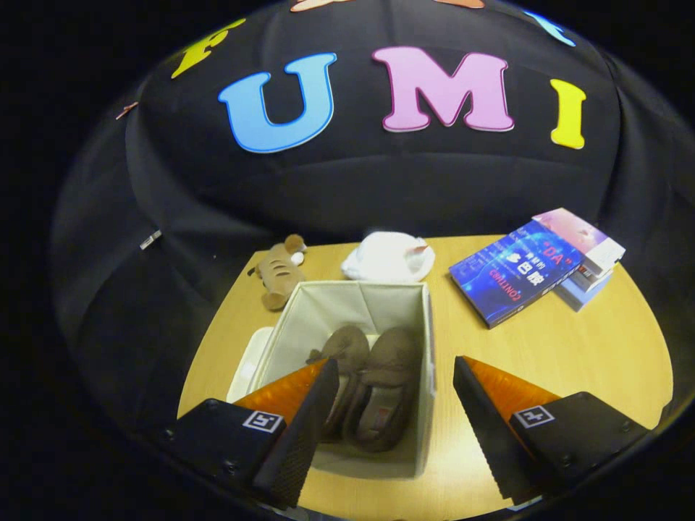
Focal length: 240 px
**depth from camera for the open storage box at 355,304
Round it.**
14 inches

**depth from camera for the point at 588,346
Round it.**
9 inches

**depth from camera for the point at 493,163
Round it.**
20 inches

